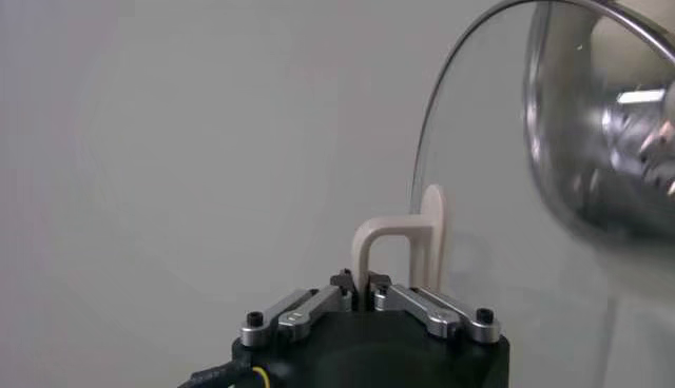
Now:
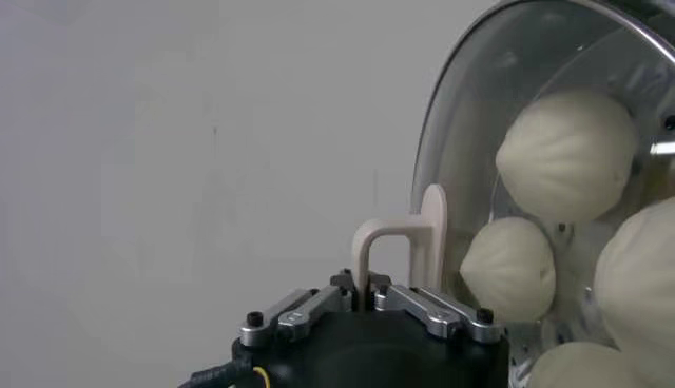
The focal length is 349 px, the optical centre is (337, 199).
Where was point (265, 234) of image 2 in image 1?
[369, 65]
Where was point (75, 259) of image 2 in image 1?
[201, 87]
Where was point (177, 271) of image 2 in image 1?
[288, 99]
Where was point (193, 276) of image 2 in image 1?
[302, 104]
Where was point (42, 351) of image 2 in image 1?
[177, 167]
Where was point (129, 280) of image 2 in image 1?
[246, 107]
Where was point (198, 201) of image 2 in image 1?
[309, 32]
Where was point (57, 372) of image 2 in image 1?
[189, 185]
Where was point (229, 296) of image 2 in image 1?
[333, 124]
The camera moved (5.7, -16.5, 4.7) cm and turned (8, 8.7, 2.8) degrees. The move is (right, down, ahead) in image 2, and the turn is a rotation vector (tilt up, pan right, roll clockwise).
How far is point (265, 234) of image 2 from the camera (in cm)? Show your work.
Match in image 1: (369, 65)
Lens distortion: small
Without the rotation = (369, 65) rotated by (-8, -8.7, -2.8) degrees = (310, 119)
Parallax in y = 119 − 234 = -115 px
Pixels from centre = 119 − 199 = -80 px
Depth = (focal length × move down − pixels from centre × move ahead) ÷ parallax = (349 × (-16.5) − (-80) × 4.7) ÷ (-115) = (-5758.5 − (-376)) ÷ (-115) = -5382.5 ÷ (-115) = 46.8 cm
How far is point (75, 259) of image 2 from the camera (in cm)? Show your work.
Match in image 1: (201, 87)
Lens distortion: small
Without the rotation = (201, 87) rotated by (-8, -8.7, -2.8) degrees = (137, 141)
Parallax in y = 141 − 259 = -118 px
Pixels from centre = 141 − 199 = -58 px
Depth = (focal length × move down − pixels from centre × move ahead) ÷ parallax = (349 × (-16.5) − (-58) × 4.7) ÷ (-118) = (-5758.5 − (-272.6)) ÷ (-118) = -5485.9 ÷ (-118) = 46.5 cm
